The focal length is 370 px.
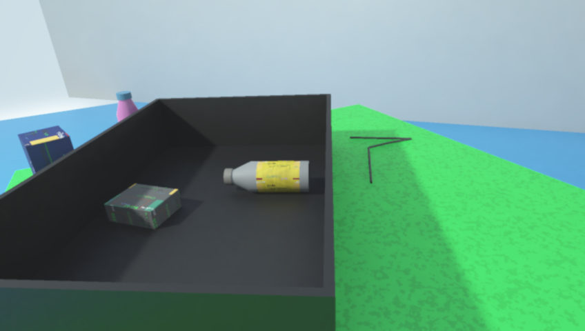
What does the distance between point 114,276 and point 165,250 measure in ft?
0.236

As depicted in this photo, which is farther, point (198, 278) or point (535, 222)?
point (535, 222)

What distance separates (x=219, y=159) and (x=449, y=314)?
1.808 ft

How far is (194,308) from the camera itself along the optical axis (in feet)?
0.941

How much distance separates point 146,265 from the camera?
49.2cm

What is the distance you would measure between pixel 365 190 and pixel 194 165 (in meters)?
0.365

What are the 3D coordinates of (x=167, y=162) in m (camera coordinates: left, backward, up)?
(0.274, -0.805, 0.007)

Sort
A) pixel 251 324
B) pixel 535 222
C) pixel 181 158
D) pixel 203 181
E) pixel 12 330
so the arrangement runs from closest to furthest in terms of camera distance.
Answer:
pixel 251 324
pixel 12 330
pixel 535 222
pixel 203 181
pixel 181 158

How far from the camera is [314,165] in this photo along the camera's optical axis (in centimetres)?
75.4

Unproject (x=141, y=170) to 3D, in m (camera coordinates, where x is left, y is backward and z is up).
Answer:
(0.312, -0.760, -0.011)

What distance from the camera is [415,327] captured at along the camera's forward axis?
384 millimetres

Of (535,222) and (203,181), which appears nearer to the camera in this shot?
(535,222)

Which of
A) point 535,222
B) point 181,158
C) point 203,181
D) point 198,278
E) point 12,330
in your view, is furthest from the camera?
point 181,158

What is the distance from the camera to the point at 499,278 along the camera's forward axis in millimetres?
442

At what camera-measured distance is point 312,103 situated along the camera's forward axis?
0.814 meters

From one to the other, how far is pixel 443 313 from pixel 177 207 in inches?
16.84

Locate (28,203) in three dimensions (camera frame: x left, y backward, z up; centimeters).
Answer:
(34.1, -47.6, -4.9)

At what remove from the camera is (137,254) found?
51.6 centimetres

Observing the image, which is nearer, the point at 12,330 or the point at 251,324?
the point at 251,324

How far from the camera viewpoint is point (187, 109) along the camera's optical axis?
0.846m

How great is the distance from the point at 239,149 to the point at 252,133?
1.98 inches

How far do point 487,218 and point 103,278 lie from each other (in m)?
0.548

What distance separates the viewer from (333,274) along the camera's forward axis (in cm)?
29.1
